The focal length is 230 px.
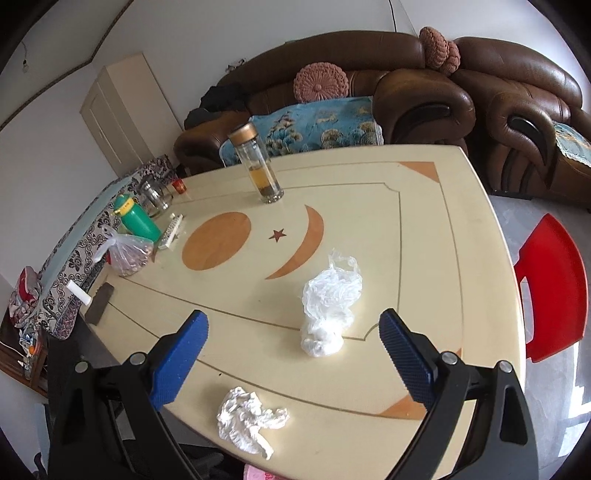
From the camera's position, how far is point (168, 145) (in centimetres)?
219.8

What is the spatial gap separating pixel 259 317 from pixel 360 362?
176 mm

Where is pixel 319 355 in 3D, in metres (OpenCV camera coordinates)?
(0.034, 0.134, 0.263)

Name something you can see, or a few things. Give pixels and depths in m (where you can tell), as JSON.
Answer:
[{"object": "red chair", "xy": [550, 288]}, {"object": "green bottle", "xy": [137, 218], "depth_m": 0.581}]

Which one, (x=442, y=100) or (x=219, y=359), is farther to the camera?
(x=442, y=100)

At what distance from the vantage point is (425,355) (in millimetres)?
69

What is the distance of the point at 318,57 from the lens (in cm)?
110.2

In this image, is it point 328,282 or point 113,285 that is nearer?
point 328,282

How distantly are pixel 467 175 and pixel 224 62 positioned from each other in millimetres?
2158

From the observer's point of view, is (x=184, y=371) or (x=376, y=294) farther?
(x=376, y=294)

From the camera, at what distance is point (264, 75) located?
1.320 metres

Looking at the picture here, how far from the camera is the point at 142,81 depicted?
5.302 ft

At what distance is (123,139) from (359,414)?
313.6 centimetres

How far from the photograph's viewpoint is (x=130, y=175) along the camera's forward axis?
1742 millimetres

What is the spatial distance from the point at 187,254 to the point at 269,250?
0.793 feet

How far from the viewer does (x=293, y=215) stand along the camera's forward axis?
1.638 ft

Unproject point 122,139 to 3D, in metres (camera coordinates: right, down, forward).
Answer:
(-2.075, -1.348, 1.938)

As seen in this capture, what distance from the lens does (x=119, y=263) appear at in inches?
22.34
